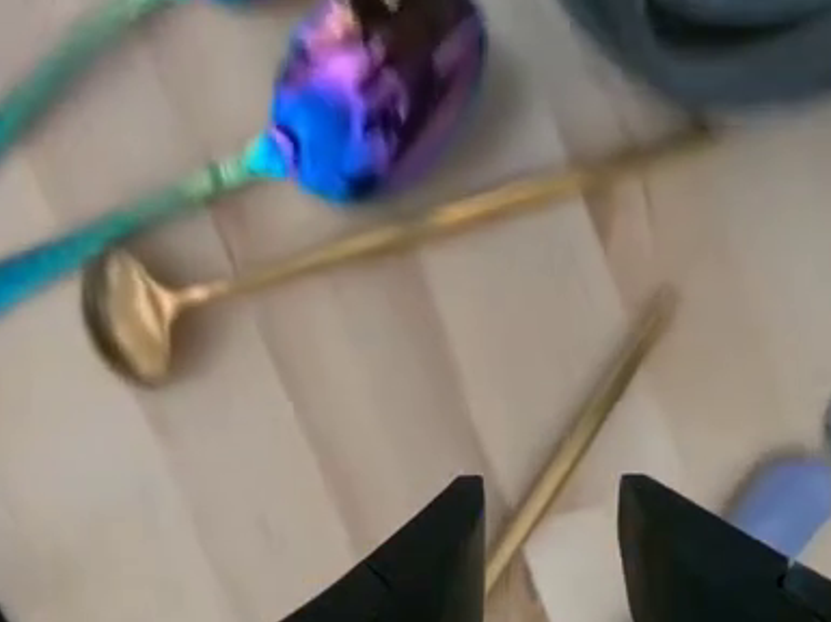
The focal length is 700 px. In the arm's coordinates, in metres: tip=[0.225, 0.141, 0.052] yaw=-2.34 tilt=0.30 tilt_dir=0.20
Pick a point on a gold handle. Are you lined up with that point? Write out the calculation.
Gold handle: pixel (598, 409)
Going straight down, the gripper lands at: (602, 407)
Offset right in the image ≈ -0.001 m
Offset up in the image ≈ -0.001 m
Image right, in the arm's axes = (cos(yaw), sin(yaw)) = (cos(-2.34), sin(-2.34)) = (-0.696, -0.718)
Image up, in the arm's axes = (-sin(yaw), cos(yaw)) = (0.718, -0.696)
Move = offset right × image right + offset up × image up = -0.001 × (-0.696, -0.718) + (-0.001) × (0.718, -0.696) = (0.000, 0.001) m
Goal = tip + move = (0.225, 0.141) + (0.000, 0.001) = (0.225, 0.142) m
Distance to move = √(0.000² + 0.001²) = 0.001 m
Lined up (within 0.02 m)? 0.001 < 0.02, so yes
